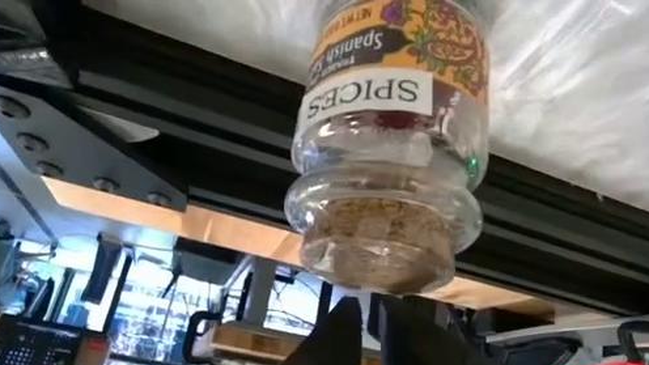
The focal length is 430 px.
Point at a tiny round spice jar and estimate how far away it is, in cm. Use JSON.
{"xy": [387, 156], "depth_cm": 8.3}
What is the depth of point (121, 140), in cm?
13.9
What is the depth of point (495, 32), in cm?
9.7
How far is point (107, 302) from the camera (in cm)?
307.1
